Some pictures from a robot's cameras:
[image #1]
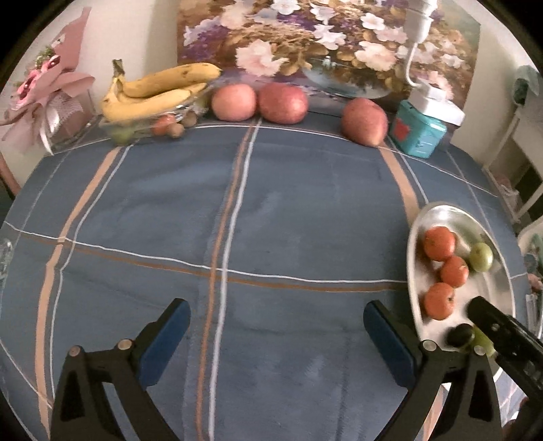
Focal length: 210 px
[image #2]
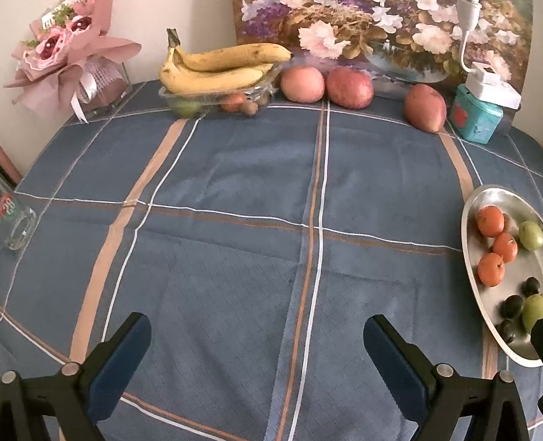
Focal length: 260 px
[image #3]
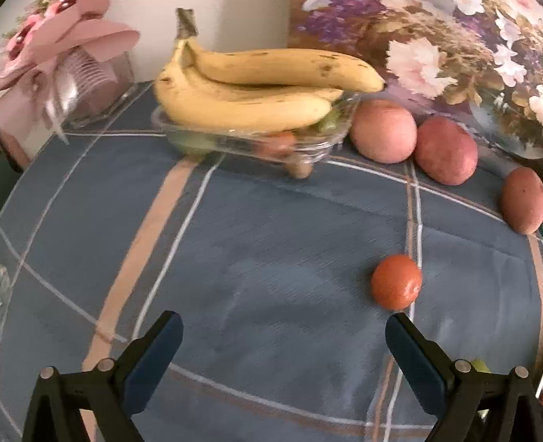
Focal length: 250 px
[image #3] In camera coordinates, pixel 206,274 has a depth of 17 centimetres.
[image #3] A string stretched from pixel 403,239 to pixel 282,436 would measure 18 centimetres.
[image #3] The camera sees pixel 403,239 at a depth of 18 centimetres.
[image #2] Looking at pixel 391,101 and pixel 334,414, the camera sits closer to pixel 334,414.
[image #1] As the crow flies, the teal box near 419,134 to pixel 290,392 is 38 centimetres.
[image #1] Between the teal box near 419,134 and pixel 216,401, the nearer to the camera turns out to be pixel 216,401.
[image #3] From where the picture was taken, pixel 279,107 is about 18 centimetres away.
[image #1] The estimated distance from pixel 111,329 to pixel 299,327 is 16 centimetres.
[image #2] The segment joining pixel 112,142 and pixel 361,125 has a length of 41 centimetres.
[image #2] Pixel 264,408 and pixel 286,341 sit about 6 centimetres from each other.
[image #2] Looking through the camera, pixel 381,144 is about 32 centimetres away.
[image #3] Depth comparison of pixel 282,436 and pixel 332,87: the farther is pixel 332,87.
